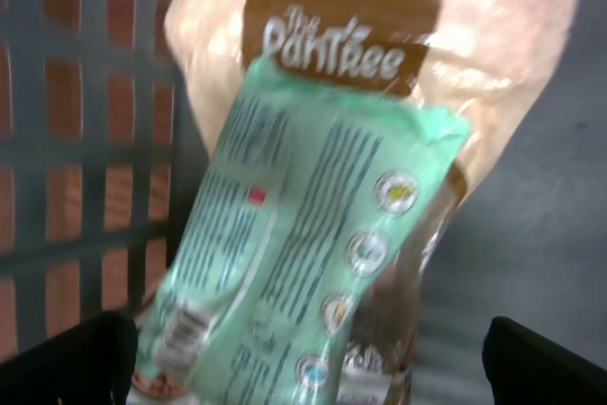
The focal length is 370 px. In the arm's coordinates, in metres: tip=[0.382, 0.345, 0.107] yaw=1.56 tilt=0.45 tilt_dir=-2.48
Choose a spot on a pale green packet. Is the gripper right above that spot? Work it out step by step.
Pale green packet: at (333, 158)
Going straight down, the gripper lands at: (314, 315)
Offset right in the image ≈ 0.003 m
Offset up in the image ≈ 0.045 m
Image right, in the arm's axes = (cos(yaw), sin(yaw)) = (cos(1.56), sin(1.56)) = (0.011, 1.000)
Image up, in the arm's axes = (-sin(yaw), cos(yaw)) = (-1.000, 0.011)
Move = offset right × image right + offset up × image up = 0.003 × (0.011, 1.000) + 0.045 × (-1.000, 0.011) = (-0.045, 0.003) m
New position = tip + move = (0.382, 0.345) + (-0.045, 0.003) = (0.337, 0.348) m
Length of the move = √((-0.045)² + 0.003²) = 0.045 m
Lined up (within 0.02 m)? 0.045 ≥ 0.02, so no
